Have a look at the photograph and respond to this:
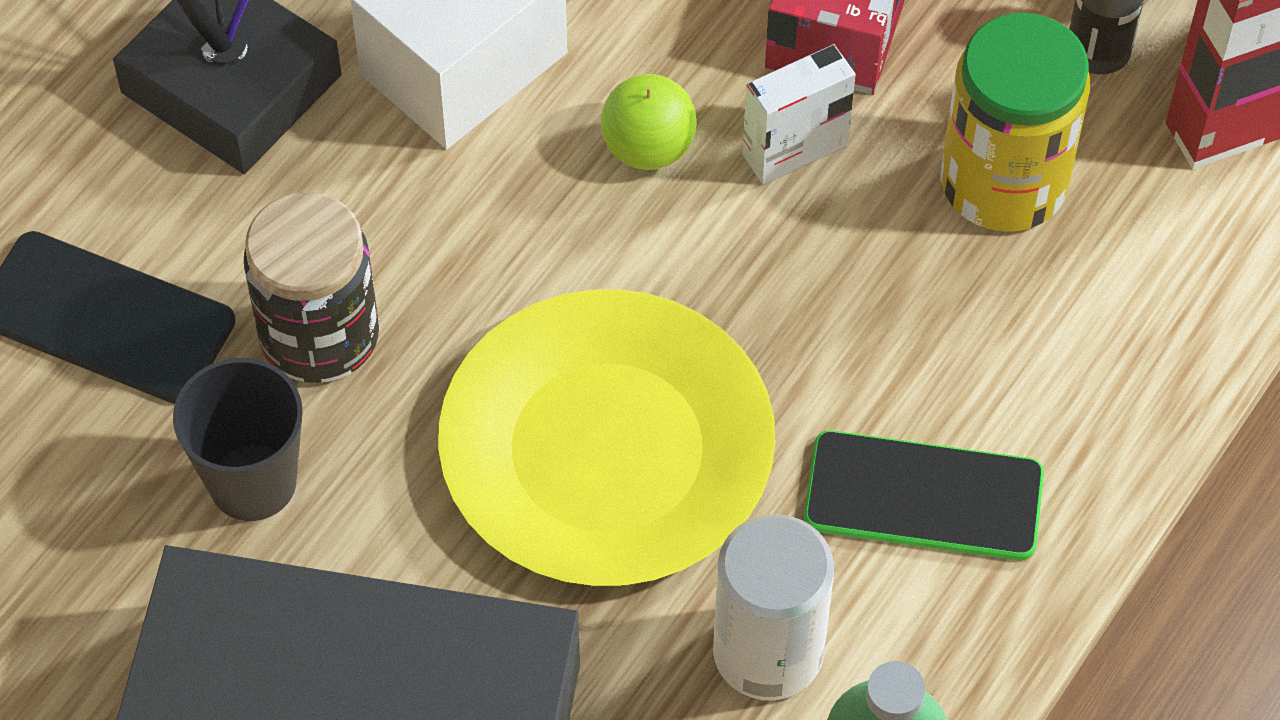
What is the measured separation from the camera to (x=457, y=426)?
1971 mm

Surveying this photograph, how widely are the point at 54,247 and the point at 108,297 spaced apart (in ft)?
0.174

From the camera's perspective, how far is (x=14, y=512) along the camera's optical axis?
6.431ft

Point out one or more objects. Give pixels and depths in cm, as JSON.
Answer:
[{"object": "cup", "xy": [242, 433], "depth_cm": 196.8}, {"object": "can", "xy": [772, 606], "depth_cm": 179.5}]

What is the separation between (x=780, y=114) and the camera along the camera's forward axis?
6.617 feet

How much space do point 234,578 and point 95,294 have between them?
10.55 inches

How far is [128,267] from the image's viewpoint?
2039mm

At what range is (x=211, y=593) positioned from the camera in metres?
1.846

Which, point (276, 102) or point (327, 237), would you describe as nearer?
point (327, 237)

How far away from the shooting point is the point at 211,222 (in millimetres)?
2065

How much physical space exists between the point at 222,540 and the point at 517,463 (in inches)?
7.34

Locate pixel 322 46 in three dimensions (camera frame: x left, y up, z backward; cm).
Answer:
(20.7, 20.4, -208.1)

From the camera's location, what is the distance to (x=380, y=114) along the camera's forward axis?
2.106 meters

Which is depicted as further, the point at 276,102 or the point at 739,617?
the point at 276,102

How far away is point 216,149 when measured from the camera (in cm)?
207.9

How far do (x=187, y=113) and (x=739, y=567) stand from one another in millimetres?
515

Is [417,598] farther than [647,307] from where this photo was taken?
No

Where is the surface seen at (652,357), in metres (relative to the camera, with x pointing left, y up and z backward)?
(-0.008, 0.002, -2.007)
